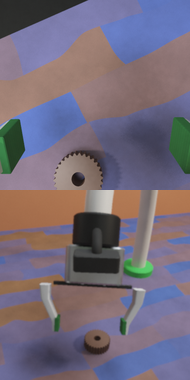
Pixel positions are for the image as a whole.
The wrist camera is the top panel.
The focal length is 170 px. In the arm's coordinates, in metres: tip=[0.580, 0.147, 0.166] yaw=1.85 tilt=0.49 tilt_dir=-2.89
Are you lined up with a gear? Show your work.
Gear: at (80, 166)
Going straight down, the gripper lands at: (95, 129)
Offset right in the image ≈ -0.017 m
Offset up in the image ≈ -0.037 m
Image right, in the arm's axes = (cos(yaw), sin(yaw)) = (cos(1.85), sin(1.85)) = (-0.276, 0.961)
Image up, in the arm's axes = (-sin(yaw), cos(yaw)) = (-0.961, -0.276)
Move = offset right × image right + offset up × image up = -0.017 × (-0.276, 0.961) + (-0.037) × (-0.961, -0.276) = (0.040, -0.006) m
Goal = tip + move = (0.580, 0.147) + (0.040, -0.006) = (0.620, 0.141) m
Distance to move = √(0.040² + (-0.006)²) = 0.040 m
Lined up (within 0.02 m)? 0.040 ≥ 0.02, so no
